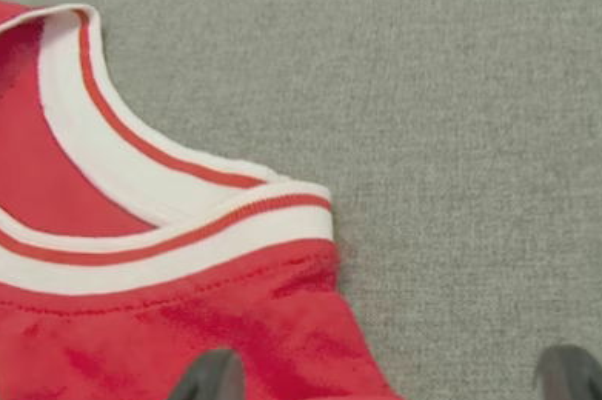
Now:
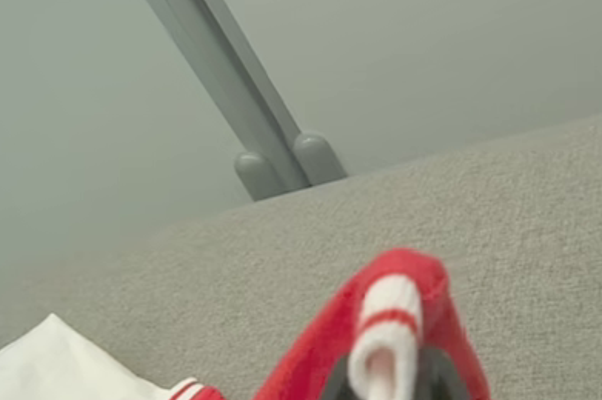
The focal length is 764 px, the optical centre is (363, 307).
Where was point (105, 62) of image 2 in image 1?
out of view
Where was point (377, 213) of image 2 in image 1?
out of view
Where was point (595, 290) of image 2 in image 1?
out of view
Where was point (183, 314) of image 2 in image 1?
out of view
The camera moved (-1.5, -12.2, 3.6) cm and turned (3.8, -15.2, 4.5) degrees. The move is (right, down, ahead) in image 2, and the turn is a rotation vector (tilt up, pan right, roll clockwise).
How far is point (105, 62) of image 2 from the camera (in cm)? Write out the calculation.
Same point in image 1: out of view, so can't triangulate
Depth ≈ 70.4 cm
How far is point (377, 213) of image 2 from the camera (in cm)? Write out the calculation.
Same point in image 1: out of view, so can't triangulate
Depth ≈ 34.5 cm
